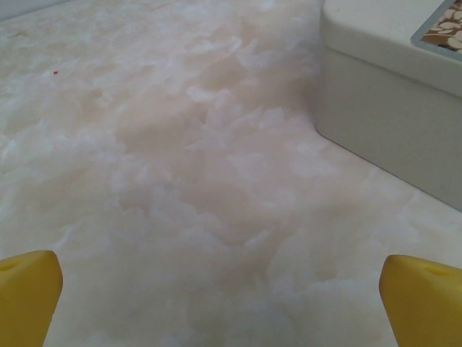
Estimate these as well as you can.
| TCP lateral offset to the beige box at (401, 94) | Right: 8 cm. |
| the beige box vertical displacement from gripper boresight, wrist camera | Up: 3 cm. |
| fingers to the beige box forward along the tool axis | 7 cm. |
